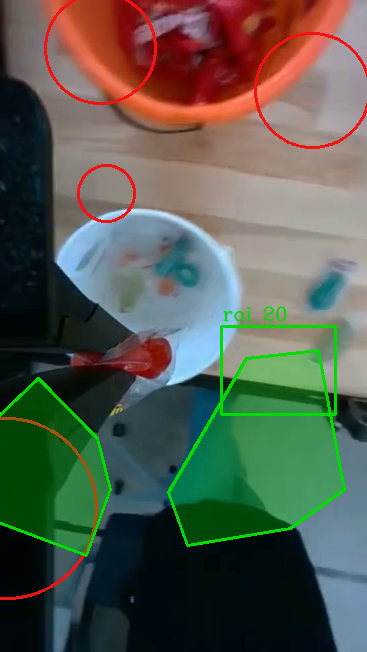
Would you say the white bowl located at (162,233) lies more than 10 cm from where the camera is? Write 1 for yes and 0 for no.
1

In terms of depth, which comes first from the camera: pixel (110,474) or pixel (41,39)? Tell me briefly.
That's pixel (41,39).

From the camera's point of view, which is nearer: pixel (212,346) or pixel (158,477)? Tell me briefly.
Pixel (212,346), it seems.

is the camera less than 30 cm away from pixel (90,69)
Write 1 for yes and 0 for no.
1

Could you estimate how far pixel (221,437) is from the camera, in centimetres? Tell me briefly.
It's roughly 92.5 cm from the lens.

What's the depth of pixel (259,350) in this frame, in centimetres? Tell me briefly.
39.2 cm or so.

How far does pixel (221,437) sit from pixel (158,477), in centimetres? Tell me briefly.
Best guess: 83.3 cm.

